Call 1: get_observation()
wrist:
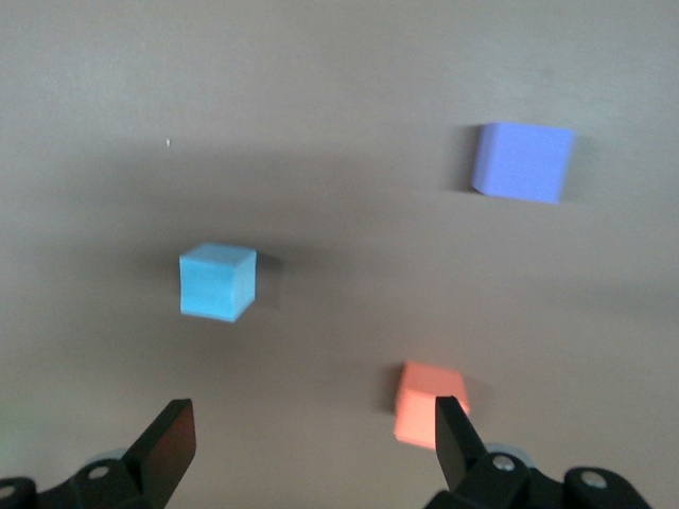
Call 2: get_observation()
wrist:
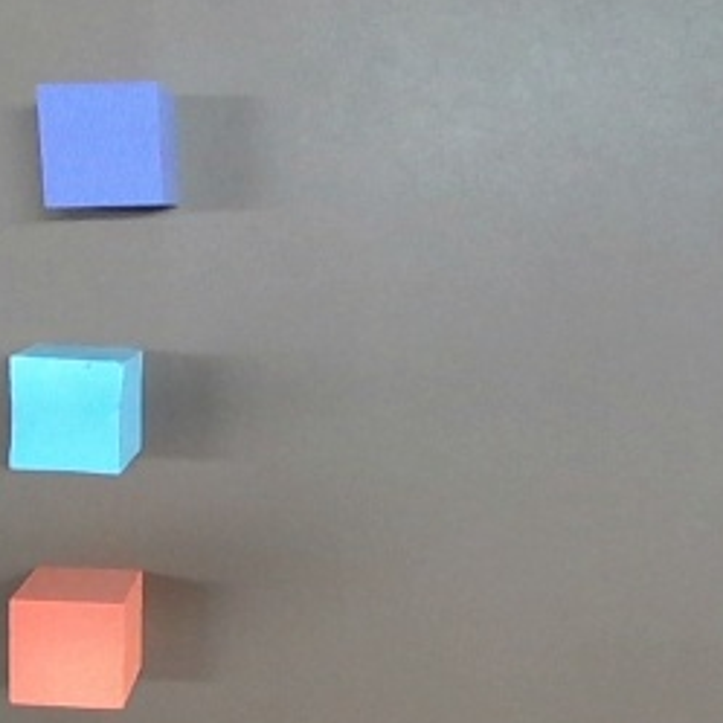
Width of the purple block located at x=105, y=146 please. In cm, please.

6.7

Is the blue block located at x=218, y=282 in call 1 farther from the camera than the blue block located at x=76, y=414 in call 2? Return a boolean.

False

